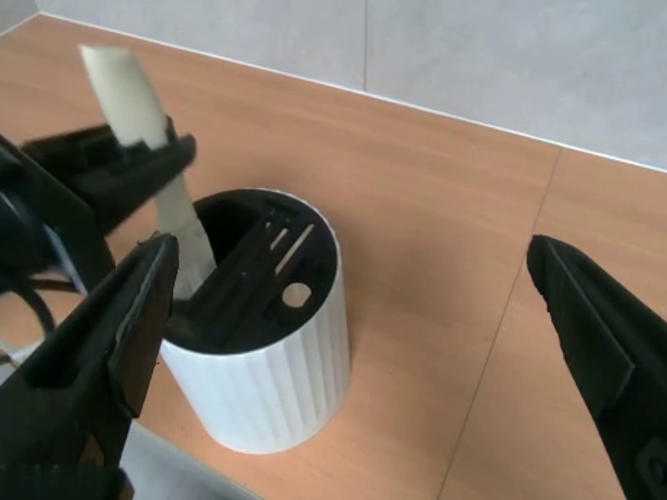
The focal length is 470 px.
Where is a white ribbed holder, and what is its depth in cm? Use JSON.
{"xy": [263, 392], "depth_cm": 33.2}
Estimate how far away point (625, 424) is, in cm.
8.7
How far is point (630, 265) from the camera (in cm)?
51.7
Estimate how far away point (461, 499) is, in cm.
39.2
